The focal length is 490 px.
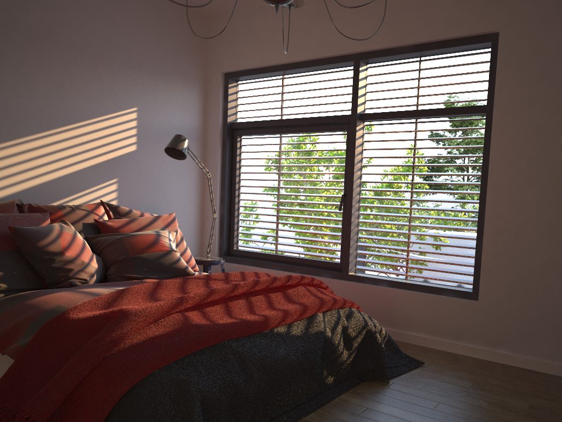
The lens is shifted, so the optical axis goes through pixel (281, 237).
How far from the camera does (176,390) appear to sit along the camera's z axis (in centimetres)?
189

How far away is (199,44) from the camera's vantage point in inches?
193

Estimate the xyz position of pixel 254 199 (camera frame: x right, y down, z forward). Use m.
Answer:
(-0.27, -0.40, 4.98)

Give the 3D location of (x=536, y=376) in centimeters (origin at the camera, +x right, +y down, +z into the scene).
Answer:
(171, 93, 326)

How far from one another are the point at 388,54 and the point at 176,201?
240cm

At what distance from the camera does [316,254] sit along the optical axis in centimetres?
457

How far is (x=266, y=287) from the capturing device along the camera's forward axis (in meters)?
2.82

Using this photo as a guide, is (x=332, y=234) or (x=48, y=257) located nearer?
(x=48, y=257)

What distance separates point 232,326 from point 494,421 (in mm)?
1479

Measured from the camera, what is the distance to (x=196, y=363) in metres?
2.04

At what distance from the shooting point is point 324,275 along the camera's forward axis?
4.39 metres

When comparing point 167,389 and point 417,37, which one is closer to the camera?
point 167,389

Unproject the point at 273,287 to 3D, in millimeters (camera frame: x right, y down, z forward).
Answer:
(-44, 299, 2912)

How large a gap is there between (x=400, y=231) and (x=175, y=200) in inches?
87.0

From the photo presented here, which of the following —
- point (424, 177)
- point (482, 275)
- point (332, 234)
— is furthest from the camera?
point (332, 234)

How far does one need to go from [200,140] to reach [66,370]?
3530mm

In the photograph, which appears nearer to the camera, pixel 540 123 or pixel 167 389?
pixel 167 389

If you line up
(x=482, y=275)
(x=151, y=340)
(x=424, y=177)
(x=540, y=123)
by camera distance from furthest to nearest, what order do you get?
1. (x=424, y=177)
2. (x=482, y=275)
3. (x=540, y=123)
4. (x=151, y=340)

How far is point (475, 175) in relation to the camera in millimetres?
3714

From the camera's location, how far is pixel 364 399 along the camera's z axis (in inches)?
109

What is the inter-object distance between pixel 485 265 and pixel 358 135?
59.0 inches

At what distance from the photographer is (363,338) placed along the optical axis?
3083 mm

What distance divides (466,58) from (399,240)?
1506mm
